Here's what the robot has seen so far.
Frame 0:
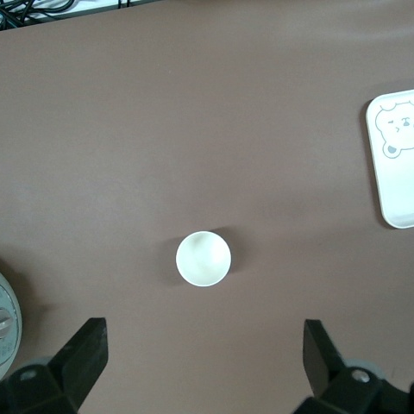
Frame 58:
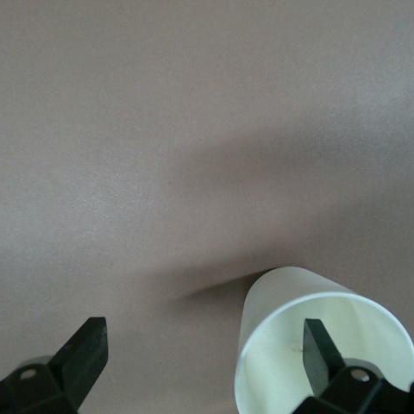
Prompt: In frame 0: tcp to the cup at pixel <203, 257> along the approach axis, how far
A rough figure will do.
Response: about 38 cm

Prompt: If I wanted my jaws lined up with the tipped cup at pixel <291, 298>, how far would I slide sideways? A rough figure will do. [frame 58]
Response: right by 4 cm

